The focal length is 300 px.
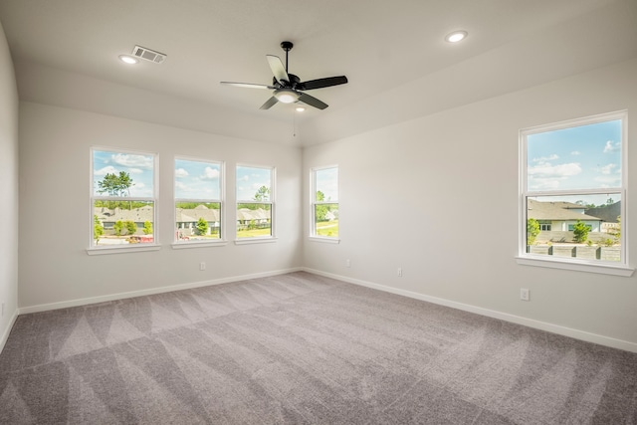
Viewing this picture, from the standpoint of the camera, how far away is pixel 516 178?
3568 millimetres

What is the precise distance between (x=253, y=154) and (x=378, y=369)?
14.8 feet

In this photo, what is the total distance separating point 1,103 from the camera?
2.77 metres

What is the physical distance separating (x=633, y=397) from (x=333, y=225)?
4.45m

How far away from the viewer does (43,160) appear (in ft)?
12.9

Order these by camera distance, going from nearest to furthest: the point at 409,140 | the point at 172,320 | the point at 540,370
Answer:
1. the point at 540,370
2. the point at 172,320
3. the point at 409,140

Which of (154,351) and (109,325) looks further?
(109,325)

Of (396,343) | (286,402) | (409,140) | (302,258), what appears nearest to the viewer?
(286,402)

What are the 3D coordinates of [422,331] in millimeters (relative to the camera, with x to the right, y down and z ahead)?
(1142, 1311, 3332)

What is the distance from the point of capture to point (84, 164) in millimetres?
4211

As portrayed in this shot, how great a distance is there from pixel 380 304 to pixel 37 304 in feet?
14.8

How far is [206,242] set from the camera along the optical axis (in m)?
5.30

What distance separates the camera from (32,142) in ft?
12.7

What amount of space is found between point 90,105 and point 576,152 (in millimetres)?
5995

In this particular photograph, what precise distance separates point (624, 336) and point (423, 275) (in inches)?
83.2

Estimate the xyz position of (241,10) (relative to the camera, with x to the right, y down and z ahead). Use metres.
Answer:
(-0.65, -1.71, 2.57)

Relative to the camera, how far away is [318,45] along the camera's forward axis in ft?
10.2

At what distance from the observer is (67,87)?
381cm

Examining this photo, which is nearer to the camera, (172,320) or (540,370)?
(540,370)

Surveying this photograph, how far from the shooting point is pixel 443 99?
4031 mm

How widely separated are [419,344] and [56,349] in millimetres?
3482

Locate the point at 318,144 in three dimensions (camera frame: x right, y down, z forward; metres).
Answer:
(0.01, -1.39, 6.24)

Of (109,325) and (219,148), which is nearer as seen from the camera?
(109,325)
